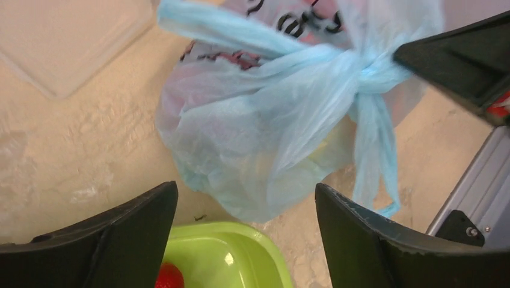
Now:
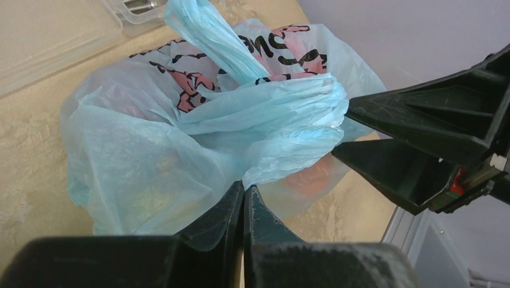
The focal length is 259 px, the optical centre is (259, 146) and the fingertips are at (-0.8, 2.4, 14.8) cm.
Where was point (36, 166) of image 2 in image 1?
[110, 142]
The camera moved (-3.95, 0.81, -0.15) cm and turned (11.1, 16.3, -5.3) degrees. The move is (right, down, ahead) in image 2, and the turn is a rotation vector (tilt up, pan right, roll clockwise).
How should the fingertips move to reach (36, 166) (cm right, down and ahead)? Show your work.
Same point in image 1: (110, 142)
Lens distortion: small
Without the rotation = (110, 142) rotated by (-11.1, -16.3, 5.3) degrees = (-15, 177)
Disparity in x = -15 - 36 = -51 px
Pixels from centre = -15 - 259 = -274 px
Depth = (focal length * move right - pixels from centre * move ahead) / disparity = (259 * (-3.95) - (-274) * (-0.15)) / (-51) = (-1023.05 - 41.1) / (-51) = -1064.15 / (-51) = 20.9 cm
Right of the camera ≈ -18.2 cm
Down from the camera ≈ 1.6 cm
Offset = (right, down, depth) - fingertips = (-18.2, 1.6, 20.9) - (-0.8, 2.4, 14.8) = (-17.4, -0.8, 6.1) cm
Between the fingers? no
